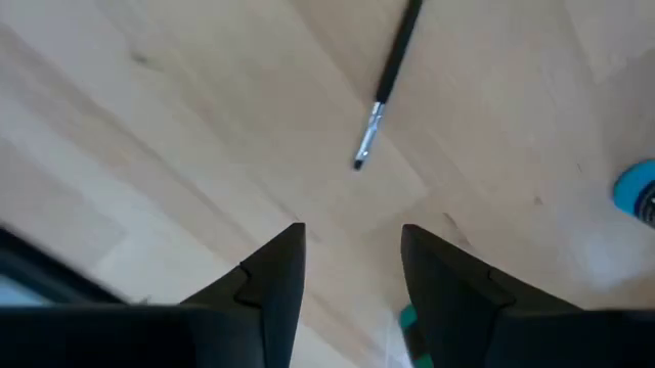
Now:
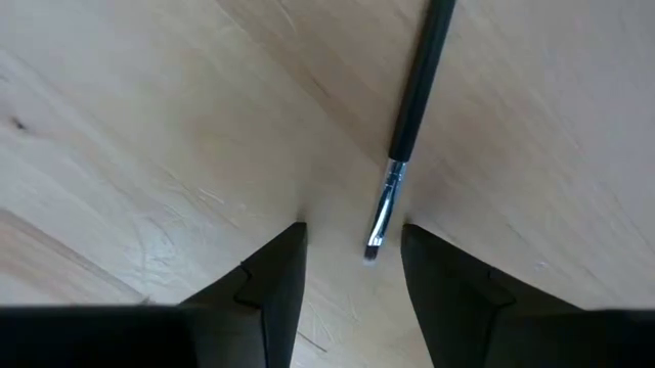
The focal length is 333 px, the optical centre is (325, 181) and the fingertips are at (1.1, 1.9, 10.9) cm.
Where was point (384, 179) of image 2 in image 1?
[369, 115]
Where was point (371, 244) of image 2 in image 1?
[358, 158]
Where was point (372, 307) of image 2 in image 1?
[355, 201]
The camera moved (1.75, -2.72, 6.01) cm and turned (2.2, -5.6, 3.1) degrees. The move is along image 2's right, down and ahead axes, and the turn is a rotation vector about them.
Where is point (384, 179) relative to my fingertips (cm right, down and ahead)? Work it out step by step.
Same point in image 1: (369, 115)
Lens distortion: small
Corrected for the turn = (369, 115) rotated by (-2.2, 5.6, -3.1) degrees = (399, 124)
Parallax in y = 124 − 179 = -55 px
Pixels from centre = 124 − 181 = -57 px
Depth = (focal length × move down − pixels from centre × move ahead) / parallax = (333 × (-2.72) − (-57) × 6.01) / (-55) = (-905.76 − (-342.57)) / (-55) = -563.19 / (-55) = 10.2 cm
Right of the camera = (x − centre x) × depth / focal length = (384 − 325) × 10.2 / 333 = 1.8 cm
Down from the camera = (y − centre y) × depth / focal length = (179 − 181) × 10.2 / 333 = -0.1 cm
Offset = (right, down, depth) − fingertips = (1.8, -0.1, 10.2) − (1.1, 1.9, 10.9) = (0.7, -2.0, -0.7) cm
Between the fingers? no
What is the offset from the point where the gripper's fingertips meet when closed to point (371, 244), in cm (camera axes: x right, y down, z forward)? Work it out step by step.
Same point in image 1: (358, 158)
Lens distortion: small
Corrected for the turn = (358, 158) rotated by (-2.2, 5.6, -3.1) degrees = (390, 168)
Parallax in y = 168 − 244 = -76 px
Pixels from centre = 168 − 181 = -13 px
Depth = (focal length × move down − pixels from centre × move ahead) / parallax = (333 × (-2.72) − (-13) × 6.01) / (-76) = (-905.76 − (-78.13)) / (-76) = -827.63 / (-76) = 10.9 cm
Right of the camera = (x − centre x) × depth / focal length = (371 − 325) × 10.9 / 333 = 1.5 cm
Down from the camera = (y − centre y) × depth / focal length = (244 − 181) × 10.9 / 333 = 2.1 cm
Offset = (right, down, depth) − fingertips = (1.5, 2.1, 10.9) − (1.1, 1.9, 10.9) = (0.4, 0.2, 0.0) cm
Between the fingers? yes
